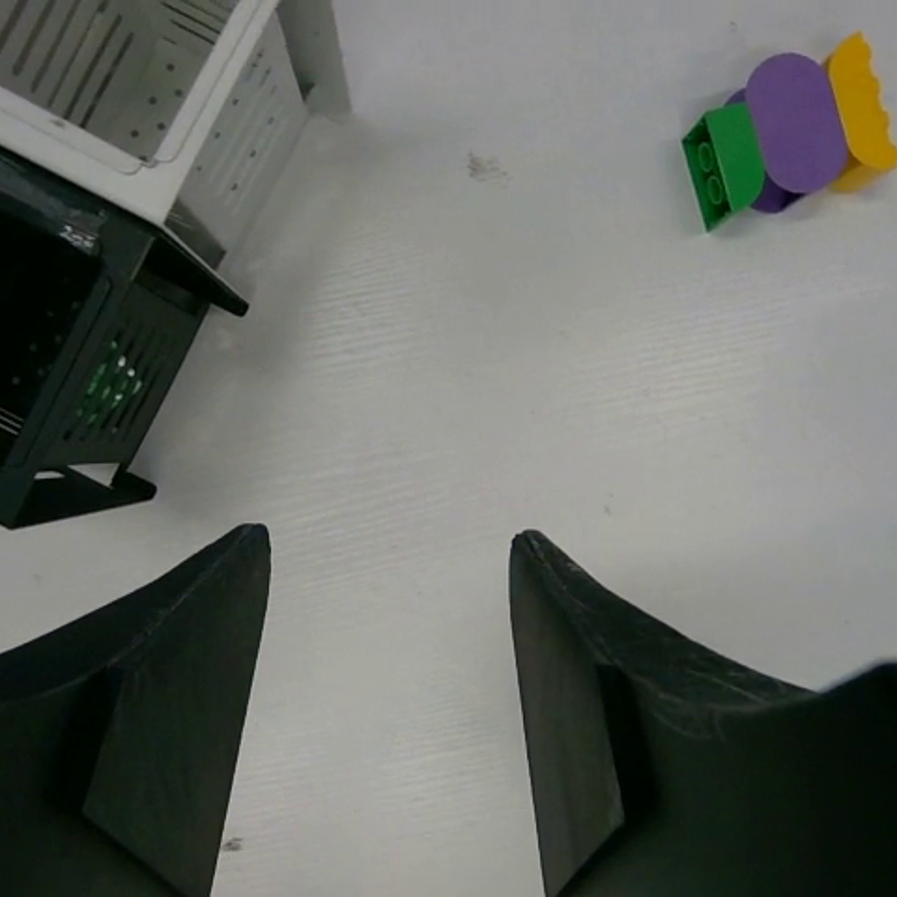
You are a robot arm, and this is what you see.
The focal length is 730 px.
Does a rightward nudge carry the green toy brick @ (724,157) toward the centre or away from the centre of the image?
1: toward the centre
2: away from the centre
2

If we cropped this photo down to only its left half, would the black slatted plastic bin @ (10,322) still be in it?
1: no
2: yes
2

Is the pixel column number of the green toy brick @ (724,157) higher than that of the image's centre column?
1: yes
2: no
1

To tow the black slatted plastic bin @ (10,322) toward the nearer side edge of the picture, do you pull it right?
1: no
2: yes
1

